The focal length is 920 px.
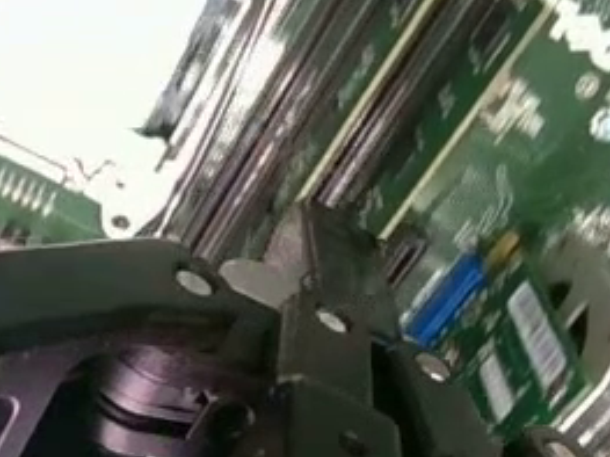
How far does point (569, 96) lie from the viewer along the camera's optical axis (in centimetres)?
22.8

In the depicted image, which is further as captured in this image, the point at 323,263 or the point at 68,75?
the point at 68,75

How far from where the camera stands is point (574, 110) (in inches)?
9.05

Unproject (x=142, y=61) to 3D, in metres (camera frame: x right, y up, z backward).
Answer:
(-0.038, 0.038, -0.214)

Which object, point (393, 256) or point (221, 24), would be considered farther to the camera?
point (393, 256)

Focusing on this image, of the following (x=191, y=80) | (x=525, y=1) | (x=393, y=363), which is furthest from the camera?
(x=191, y=80)

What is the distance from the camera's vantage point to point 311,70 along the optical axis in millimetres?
221

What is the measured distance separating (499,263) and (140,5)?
0.353 feet

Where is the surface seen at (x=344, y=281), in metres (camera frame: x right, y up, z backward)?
(0.006, -0.008, -0.140)

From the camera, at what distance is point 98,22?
0.209 meters

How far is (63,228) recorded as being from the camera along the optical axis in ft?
0.764

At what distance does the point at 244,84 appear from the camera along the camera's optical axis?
0.221 meters

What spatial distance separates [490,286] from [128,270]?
13.9 cm

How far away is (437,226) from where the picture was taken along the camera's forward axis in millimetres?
245

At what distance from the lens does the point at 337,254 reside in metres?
0.148

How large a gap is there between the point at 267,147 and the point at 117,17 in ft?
0.157

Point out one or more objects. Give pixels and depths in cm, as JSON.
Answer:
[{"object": "socket", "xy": [105, 1], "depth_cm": 20.6}, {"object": "ram", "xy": [439, 82], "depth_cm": 21.7}]

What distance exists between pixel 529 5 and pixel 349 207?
0.225 feet
